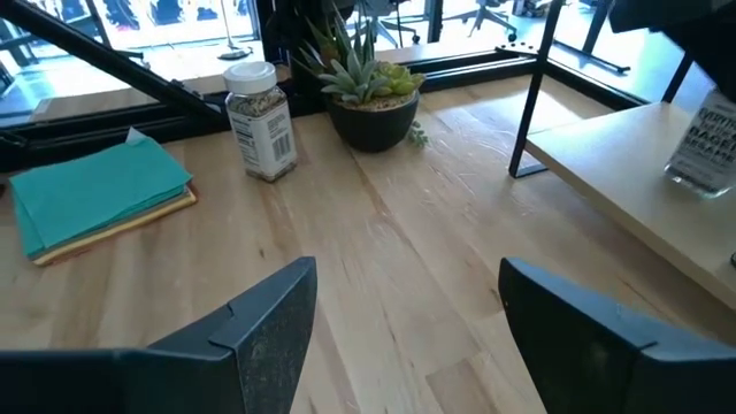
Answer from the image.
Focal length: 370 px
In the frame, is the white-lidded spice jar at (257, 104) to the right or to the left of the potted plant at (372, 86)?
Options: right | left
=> left
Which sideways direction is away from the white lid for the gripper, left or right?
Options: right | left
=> right
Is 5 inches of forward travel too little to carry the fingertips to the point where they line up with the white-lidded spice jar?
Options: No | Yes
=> Yes
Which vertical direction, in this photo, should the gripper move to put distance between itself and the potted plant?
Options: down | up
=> down
